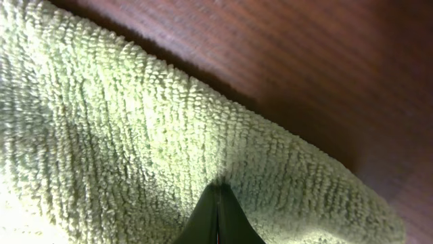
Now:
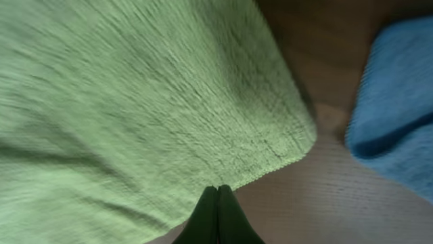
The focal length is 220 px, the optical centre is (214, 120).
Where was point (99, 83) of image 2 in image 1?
out of view
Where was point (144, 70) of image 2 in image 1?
out of view
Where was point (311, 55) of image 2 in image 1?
out of view
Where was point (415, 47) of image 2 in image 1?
out of view
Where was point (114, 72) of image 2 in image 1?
out of view
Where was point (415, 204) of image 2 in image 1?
out of view
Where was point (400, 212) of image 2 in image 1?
out of view
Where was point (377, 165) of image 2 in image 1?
out of view
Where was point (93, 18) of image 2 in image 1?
out of view
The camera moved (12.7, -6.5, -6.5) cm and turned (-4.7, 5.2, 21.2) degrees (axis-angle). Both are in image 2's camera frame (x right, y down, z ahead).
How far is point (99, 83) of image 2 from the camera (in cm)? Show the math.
Same point in image 1: out of view, so can't triangulate
Estimated depth ≈ 11.9 cm
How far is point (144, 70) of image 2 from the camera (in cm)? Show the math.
Same point in image 1: out of view, so can't triangulate
Estimated depth ≈ 11.9 cm
